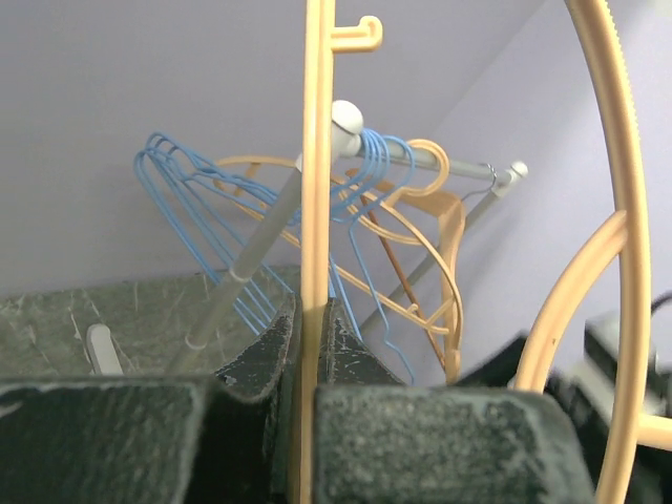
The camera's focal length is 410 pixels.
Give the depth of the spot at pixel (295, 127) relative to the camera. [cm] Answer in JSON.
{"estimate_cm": 71.7}
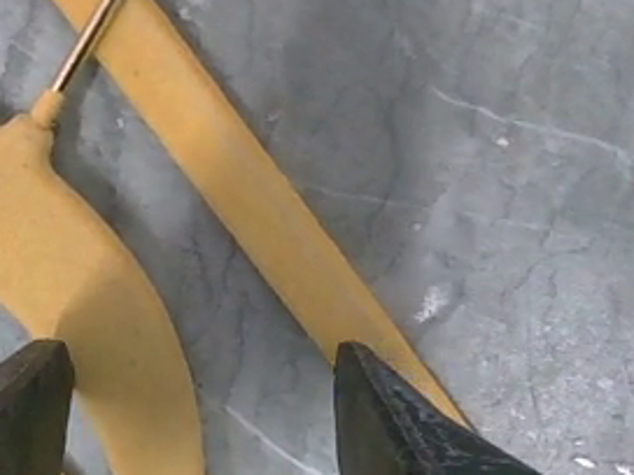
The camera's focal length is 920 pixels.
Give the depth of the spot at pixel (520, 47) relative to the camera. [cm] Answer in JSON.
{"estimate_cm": 14.3}
